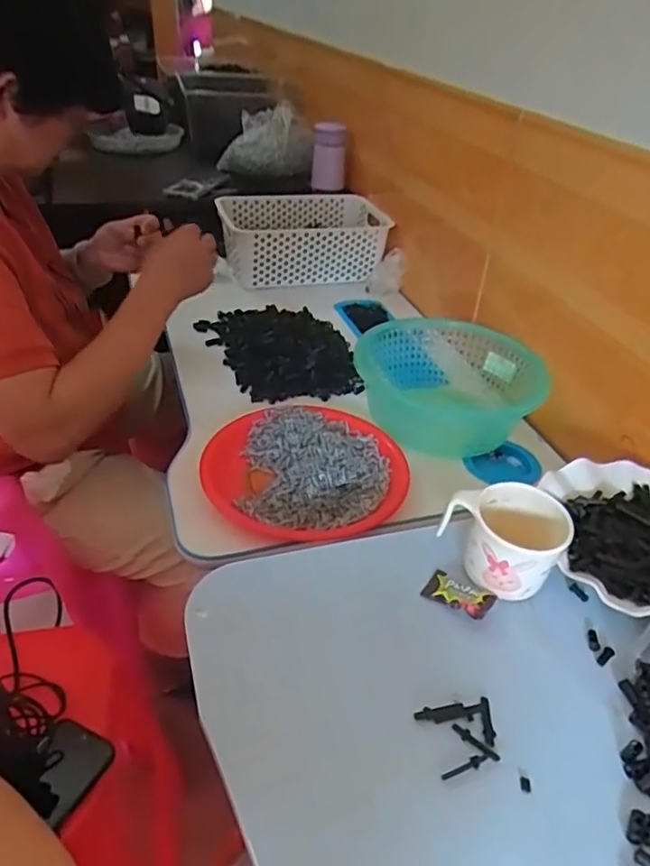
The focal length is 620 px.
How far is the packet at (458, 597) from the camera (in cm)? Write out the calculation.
Edges: (428, 581), (489, 610)
True size ≈ 5.5 cm
Size in the image = √((489 - 428)² + (610 - 581)²) = 68 px
Depth = focal length × true size / size in the image = 620 × 5.5 / 68 = 50.1 cm
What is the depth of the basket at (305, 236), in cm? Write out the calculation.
Edges: (222, 228), (394, 225)
True size ≈ 33.0 cm
Size in the image = √((394 - 222)² + (228 - 225)²) = 172 px
Depth = focal length × true size / size in the image = 620 × 33.0 / 172 = 119.0 cm
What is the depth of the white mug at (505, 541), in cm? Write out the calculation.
Edges: (452, 497), (554, 567)
True size ≈ 10.2 cm
Size in the image = √((554 - 452)² + (567 - 497)²) = 124 px
Depth = focal length × true size / size in the image = 620 × 10.2 / 124 = 51.0 cm
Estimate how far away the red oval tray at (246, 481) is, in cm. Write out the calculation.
Edges: (199, 474), (411, 475)
True size ≈ 24.0 cm
Size in the image = √((411 - 199)² + (475 - 474)²) = 212 px
Depth = focal length × true size / size in the image = 620 × 24.0 / 212 = 70.2 cm
